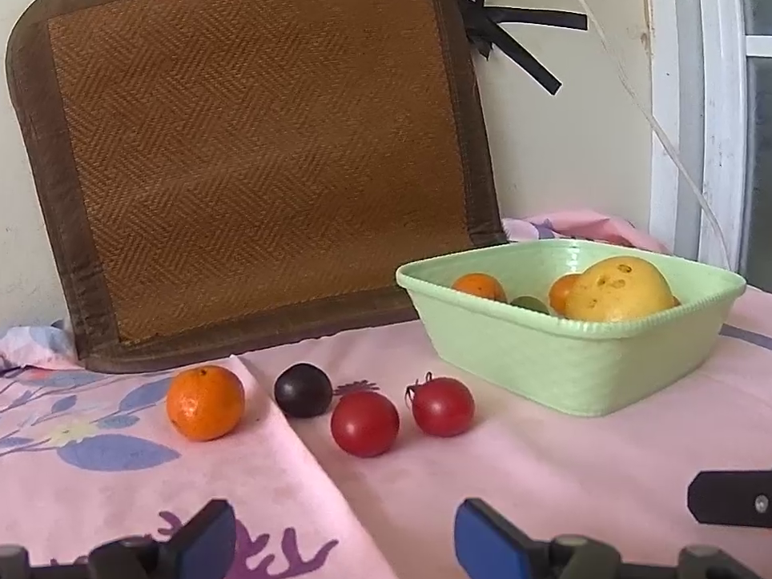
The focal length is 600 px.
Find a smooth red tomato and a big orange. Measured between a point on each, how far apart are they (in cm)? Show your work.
Smooth red tomato: pixel (363, 424), depth ≈ 25.7 cm
Big orange: pixel (207, 398), depth ≈ 27.9 cm
Offset in the image plane ≈ 7.4 cm
Depth offset = 27.9 − 25.7 = 2.2 cm
Distance = √(offset in the image plane² + depth offset²) = √(7.4² + 2.2²) = 7.7 cm
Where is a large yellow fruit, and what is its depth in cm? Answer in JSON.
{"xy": [621, 287], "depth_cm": 29.4}
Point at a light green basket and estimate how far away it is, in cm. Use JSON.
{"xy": [572, 366], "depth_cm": 26.6}
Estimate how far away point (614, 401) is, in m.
0.277
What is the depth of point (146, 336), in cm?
46.0
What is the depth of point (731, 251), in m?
0.560
